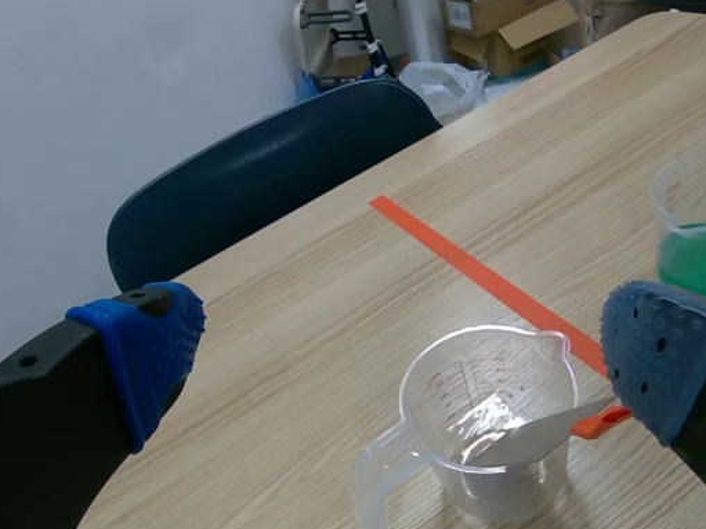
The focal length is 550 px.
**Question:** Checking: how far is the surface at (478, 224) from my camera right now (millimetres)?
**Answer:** 527 mm.

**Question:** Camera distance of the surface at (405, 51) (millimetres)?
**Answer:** 2572 mm.

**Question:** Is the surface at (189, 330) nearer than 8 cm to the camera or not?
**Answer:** Nope.

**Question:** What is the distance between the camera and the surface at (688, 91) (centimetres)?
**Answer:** 59.8 cm.

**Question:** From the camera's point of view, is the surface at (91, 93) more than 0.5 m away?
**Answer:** Yep.

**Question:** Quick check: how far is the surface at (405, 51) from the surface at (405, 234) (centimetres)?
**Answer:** 225.0 cm.

